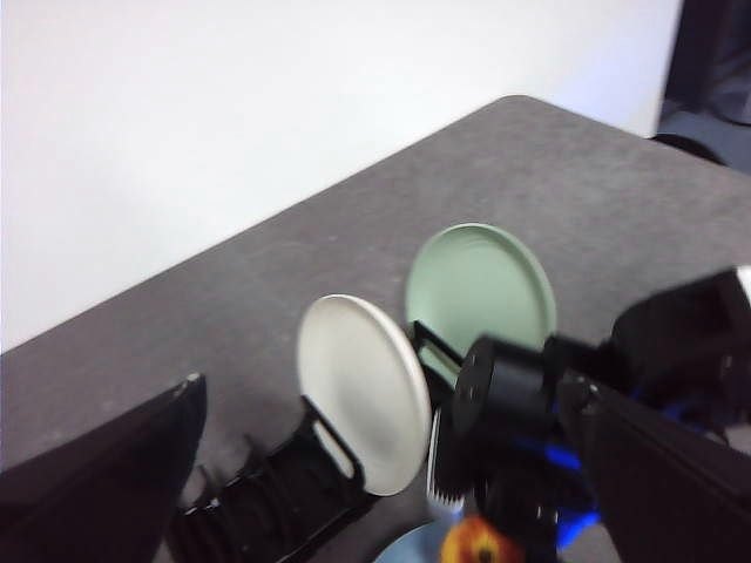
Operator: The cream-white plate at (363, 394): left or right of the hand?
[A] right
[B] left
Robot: B
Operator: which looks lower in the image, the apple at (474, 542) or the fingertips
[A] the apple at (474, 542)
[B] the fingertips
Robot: A
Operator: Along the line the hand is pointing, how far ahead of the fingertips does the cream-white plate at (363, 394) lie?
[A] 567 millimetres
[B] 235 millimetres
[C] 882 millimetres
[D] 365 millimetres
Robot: D
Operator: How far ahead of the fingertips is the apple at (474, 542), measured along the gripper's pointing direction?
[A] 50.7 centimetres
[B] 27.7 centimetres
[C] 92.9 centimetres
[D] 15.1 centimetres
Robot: D
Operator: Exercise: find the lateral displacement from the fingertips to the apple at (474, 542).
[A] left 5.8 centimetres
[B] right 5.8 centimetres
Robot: B
